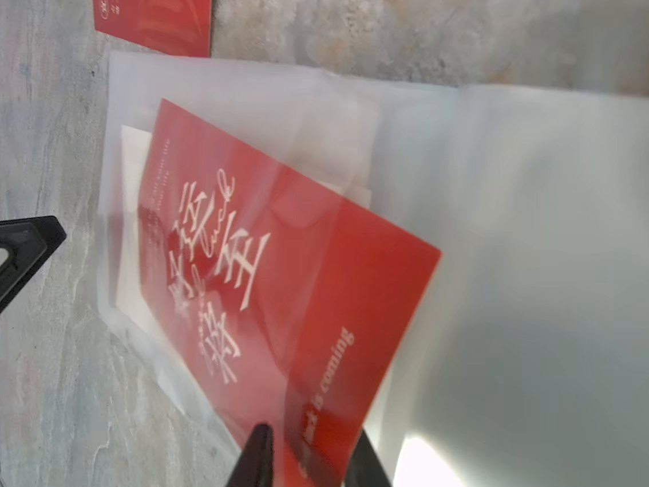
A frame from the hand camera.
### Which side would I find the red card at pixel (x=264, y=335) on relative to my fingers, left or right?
left

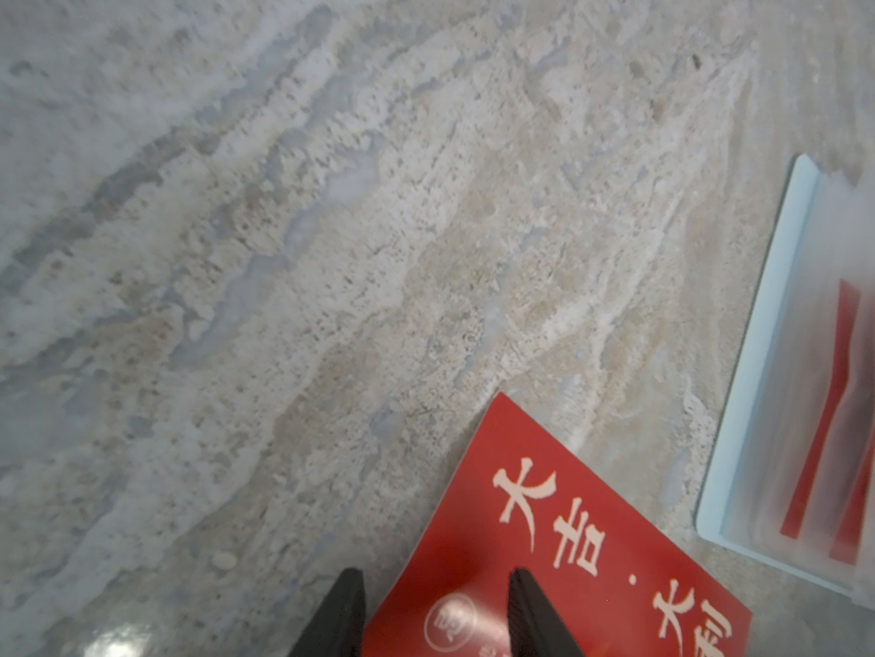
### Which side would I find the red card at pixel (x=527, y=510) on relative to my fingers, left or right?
right

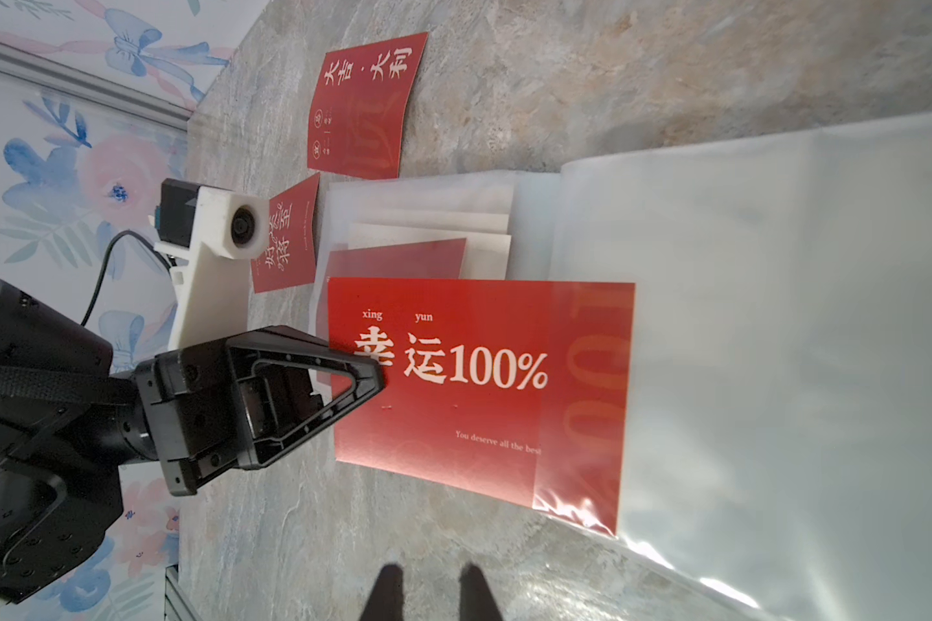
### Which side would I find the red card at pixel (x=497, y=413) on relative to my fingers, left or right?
right

